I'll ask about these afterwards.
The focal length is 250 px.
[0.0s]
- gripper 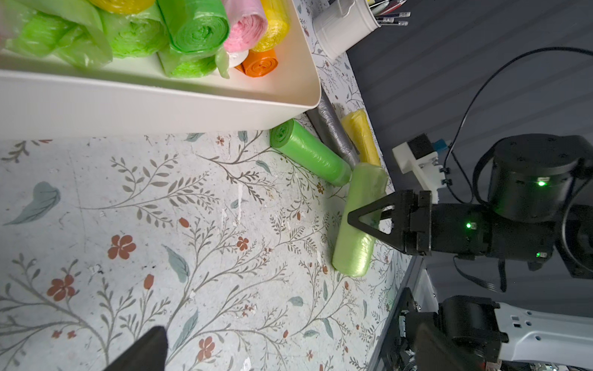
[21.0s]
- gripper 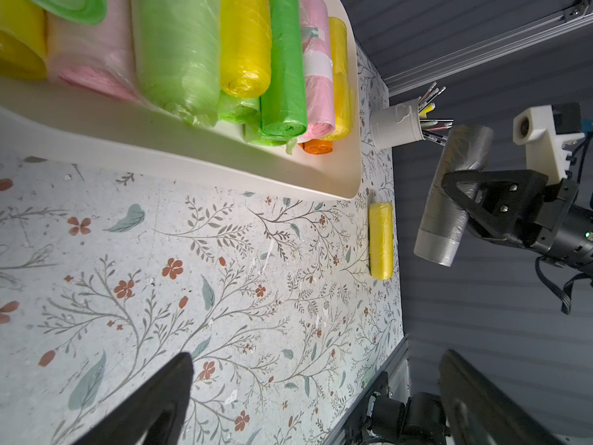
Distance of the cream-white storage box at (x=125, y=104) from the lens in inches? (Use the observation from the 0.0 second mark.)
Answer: Roughly 5.4 inches.
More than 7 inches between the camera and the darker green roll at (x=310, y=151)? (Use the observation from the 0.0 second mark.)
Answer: Yes
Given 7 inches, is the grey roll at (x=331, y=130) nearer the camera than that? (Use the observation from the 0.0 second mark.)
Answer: No
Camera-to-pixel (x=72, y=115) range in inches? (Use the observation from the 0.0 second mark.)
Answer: Roughly 5.0 inches from the viewpoint.
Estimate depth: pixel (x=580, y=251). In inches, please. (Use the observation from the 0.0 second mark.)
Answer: Roughly 9.1 inches from the viewpoint.
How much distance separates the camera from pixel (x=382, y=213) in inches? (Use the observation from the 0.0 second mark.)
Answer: Looks like 13.6 inches.
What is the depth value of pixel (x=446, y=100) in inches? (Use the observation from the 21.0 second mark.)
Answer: About 26.9 inches from the camera.
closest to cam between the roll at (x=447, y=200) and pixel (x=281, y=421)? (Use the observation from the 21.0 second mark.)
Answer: I'd say the roll at (x=447, y=200).
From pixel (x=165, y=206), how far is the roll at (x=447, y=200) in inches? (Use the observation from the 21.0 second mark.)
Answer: Best guess: 10.7 inches.
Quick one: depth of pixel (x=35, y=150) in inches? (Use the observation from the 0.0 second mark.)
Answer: It's about 5.8 inches away.
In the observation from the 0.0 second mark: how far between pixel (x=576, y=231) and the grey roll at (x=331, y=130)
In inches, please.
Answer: ~11.5 inches
